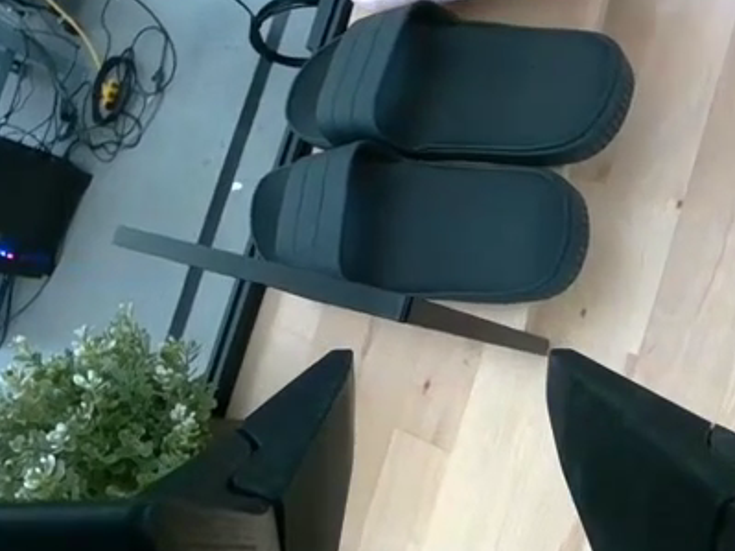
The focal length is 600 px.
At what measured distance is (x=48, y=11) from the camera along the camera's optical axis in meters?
2.604

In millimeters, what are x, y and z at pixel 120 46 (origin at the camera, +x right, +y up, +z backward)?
(-988, 917, -2410)

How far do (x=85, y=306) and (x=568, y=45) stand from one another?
2198 millimetres

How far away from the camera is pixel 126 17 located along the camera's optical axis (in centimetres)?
242.8

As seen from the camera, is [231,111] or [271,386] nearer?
[271,386]

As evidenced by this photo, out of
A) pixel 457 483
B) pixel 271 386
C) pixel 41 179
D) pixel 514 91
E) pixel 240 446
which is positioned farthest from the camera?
pixel 41 179

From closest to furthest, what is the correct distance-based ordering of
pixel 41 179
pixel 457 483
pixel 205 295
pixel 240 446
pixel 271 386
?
1. pixel 240 446
2. pixel 457 483
3. pixel 271 386
4. pixel 205 295
5. pixel 41 179

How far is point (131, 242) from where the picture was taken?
12.51 inches

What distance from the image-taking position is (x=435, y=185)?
13.78 inches

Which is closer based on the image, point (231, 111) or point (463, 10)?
point (463, 10)

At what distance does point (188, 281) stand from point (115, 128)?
2.716 ft

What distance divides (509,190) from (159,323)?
70.16 inches

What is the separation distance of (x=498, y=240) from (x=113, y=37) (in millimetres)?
2582

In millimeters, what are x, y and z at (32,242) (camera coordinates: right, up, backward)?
(-1275, 127, -2318)

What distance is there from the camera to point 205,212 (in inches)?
74.98

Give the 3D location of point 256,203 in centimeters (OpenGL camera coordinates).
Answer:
(-7.7, 5.1, -42.2)

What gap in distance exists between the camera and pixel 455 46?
1.189 feet

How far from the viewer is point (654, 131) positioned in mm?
356

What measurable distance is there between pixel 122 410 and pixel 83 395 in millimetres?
22

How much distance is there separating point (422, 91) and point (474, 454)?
23.1 cm

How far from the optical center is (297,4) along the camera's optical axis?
1426mm

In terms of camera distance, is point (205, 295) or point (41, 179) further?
point (41, 179)

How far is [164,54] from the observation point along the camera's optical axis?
2.216 metres
